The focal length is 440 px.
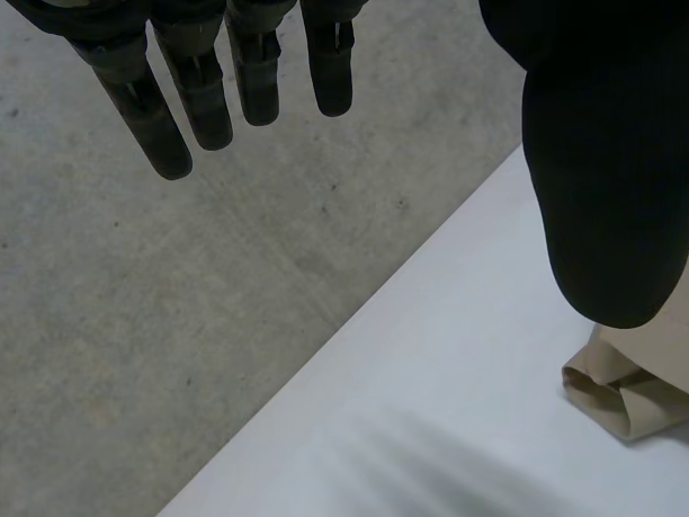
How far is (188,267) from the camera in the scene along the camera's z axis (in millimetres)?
598

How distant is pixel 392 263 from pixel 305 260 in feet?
0.483

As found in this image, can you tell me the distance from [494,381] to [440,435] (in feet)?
0.197

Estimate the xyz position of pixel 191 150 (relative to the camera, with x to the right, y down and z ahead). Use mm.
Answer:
(-209, -148, 606)

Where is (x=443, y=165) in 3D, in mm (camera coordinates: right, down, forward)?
(170, -161, 765)

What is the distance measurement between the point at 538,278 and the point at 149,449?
52.1cm

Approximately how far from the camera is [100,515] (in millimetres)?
545

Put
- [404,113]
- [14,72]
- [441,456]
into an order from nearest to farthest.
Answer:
[441,456]
[14,72]
[404,113]

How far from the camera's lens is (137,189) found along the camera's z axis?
0.577m

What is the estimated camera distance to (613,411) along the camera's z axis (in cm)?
25.9

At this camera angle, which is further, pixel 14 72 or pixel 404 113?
pixel 404 113

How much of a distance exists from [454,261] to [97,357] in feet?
1.565

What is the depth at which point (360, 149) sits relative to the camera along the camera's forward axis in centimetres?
70.6

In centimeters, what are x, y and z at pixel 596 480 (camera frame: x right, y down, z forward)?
(13.5, 11.9, 23.4)

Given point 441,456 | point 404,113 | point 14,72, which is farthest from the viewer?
point 404,113

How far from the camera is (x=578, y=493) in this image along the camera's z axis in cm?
23.4

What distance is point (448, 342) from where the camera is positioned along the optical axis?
1.429ft

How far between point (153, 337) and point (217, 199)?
0.204 meters

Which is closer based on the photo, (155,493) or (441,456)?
(441,456)

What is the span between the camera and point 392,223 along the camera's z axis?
2.370 feet

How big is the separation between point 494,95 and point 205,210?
0.562 meters

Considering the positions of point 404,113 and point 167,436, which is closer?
point 167,436

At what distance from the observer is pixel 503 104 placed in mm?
823
